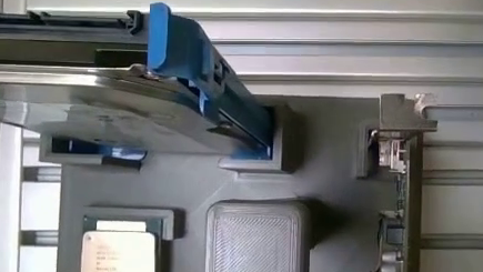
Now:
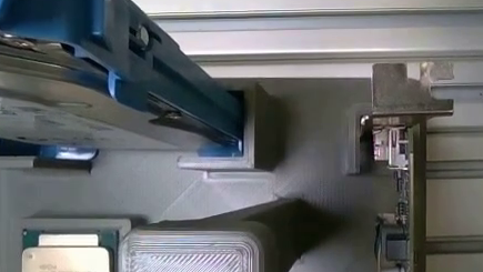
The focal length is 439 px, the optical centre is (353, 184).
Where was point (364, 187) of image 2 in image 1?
[370, 189]
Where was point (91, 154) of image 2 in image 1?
[141, 155]
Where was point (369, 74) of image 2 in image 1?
[377, 97]
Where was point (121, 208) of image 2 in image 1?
[163, 201]
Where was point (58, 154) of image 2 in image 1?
[112, 154]
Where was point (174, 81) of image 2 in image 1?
[234, 100]
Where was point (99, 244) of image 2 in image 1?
[146, 230]
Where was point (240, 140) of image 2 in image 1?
[269, 147]
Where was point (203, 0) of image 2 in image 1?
[239, 29]
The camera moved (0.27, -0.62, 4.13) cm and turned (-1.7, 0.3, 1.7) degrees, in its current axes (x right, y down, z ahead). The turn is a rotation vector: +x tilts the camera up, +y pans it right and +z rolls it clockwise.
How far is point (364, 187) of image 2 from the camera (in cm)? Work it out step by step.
Same point in image 1: (370, 189)
Lens distortion: small
With the camera's turn undone = (370, 189) rotated by (1.7, -0.3, -1.7) degrees = (368, 176)
Disparity in y = 176 - 187 = -11 px
Pixels from centre = 176 - 184 = -8 px
Depth = (focal length * move down - pixels from centre * move ahead) / disparity = (439 * (-0.62) - (-8) * 4.13) / (-11) = (-272.18 - (-33.04)) / (-11) = -239.14 / (-11) = 21.7 cm
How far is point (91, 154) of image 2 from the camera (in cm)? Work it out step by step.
Same point in image 1: (141, 155)
Lens distortion: small
With the camera's turn undone = (141, 155) rotated by (1.7, -0.3, -1.7) degrees = (137, 148)
Disparity in x = 137 - 91 = 46 px
Pixels from centre = 137 - 353 = -216 px
Depth = (focal length * move right - pixels from centre * move ahead) / disparity = (439 * 0.27 - (-216) * 4.13) / 46 = (118.53 - (-892.08)) / 46 = 1010.61 / 46 = 22.0 cm
